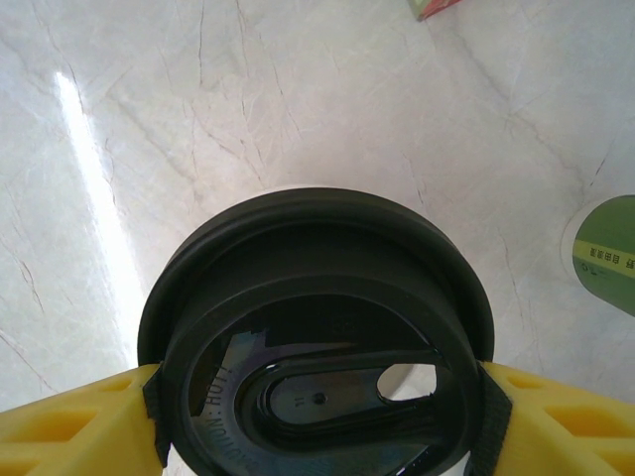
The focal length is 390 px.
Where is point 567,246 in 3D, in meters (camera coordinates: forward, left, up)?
(0.244, -0.160, -0.004)

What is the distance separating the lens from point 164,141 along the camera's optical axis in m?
0.22

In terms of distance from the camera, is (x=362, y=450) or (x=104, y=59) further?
(x=104, y=59)

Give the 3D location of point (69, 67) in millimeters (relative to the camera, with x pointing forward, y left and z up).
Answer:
(210, 132, 93)

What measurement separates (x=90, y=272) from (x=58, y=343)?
0.166 feet

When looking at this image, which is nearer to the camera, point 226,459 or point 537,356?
point 226,459

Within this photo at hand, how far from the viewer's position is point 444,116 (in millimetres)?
229

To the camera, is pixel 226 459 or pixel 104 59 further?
pixel 104 59

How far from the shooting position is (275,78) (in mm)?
219

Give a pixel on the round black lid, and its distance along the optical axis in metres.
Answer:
[317, 338], 0.082 metres

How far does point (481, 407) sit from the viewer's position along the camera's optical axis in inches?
3.28

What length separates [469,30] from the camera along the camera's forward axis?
0.22m

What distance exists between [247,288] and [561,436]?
0.06 metres

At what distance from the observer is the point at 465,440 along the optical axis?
0.283 ft

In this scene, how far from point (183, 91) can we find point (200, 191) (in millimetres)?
56

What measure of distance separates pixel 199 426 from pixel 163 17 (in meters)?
0.21

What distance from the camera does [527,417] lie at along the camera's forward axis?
0.214 feet

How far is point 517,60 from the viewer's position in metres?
0.23
